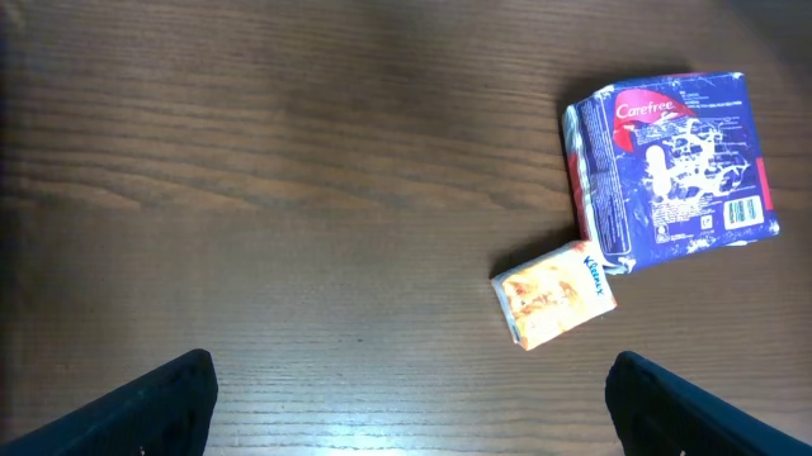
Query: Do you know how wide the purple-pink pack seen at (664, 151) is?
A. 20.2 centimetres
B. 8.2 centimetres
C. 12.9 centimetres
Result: C
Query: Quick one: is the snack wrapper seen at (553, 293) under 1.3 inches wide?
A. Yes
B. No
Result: B
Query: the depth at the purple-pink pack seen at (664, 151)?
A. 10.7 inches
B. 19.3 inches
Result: A
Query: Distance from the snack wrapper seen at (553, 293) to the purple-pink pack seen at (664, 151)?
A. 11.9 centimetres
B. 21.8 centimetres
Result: A
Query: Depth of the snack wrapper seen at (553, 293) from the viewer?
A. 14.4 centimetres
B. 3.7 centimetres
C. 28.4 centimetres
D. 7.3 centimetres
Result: C
